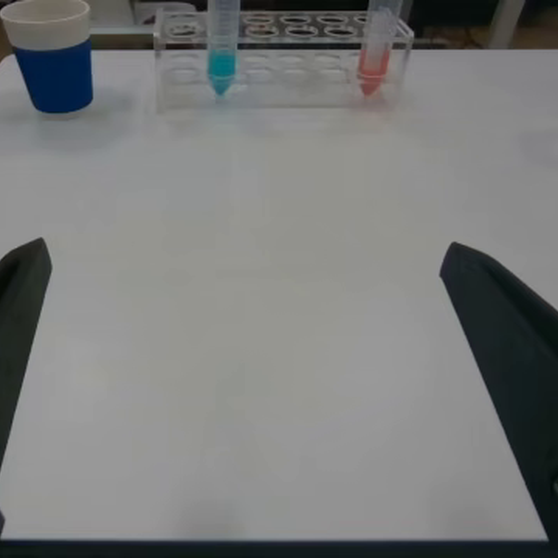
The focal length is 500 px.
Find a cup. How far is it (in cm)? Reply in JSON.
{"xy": [48, 24], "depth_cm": 41.0}
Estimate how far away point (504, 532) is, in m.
0.212
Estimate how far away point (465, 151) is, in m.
0.442
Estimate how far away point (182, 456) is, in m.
0.236
